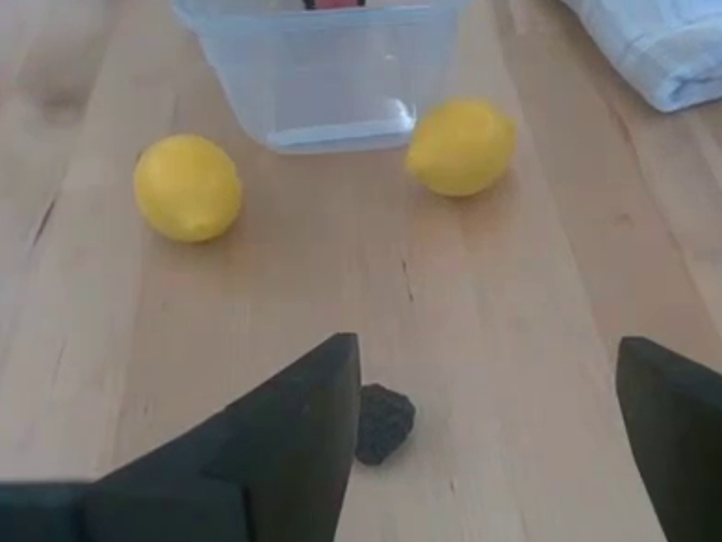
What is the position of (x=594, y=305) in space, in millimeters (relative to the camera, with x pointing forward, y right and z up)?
(241, 97, -14)

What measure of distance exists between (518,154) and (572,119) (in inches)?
1.63

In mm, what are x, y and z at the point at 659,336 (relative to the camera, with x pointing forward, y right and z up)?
(229, 119, -26)

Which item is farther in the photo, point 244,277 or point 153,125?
point 153,125

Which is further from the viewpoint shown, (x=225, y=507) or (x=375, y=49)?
(x=375, y=49)

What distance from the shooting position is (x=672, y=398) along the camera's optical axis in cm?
8.0

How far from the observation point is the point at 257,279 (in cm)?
26.7

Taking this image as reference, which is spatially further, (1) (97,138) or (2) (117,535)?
(1) (97,138)

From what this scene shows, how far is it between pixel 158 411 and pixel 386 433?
0.287 feet

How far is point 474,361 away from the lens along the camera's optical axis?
23.2 centimetres

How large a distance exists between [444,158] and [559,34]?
0.529 feet

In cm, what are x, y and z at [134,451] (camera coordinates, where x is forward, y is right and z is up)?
(22.4, -8.0, -6.4)

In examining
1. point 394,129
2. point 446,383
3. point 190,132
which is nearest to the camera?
point 446,383

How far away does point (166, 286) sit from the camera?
0.881 feet

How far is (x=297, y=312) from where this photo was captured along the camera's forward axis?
0.832 feet

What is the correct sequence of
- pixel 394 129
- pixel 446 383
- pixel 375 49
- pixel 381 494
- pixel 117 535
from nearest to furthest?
pixel 117 535 → pixel 381 494 → pixel 446 383 → pixel 375 49 → pixel 394 129

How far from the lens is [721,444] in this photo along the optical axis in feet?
0.224

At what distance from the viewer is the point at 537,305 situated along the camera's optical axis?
244 millimetres

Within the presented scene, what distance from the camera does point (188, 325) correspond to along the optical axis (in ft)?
0.837

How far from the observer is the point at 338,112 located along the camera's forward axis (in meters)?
0.286

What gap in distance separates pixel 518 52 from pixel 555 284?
0.168 meters

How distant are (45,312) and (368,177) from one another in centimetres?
15.2

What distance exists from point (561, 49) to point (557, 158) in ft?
0.313
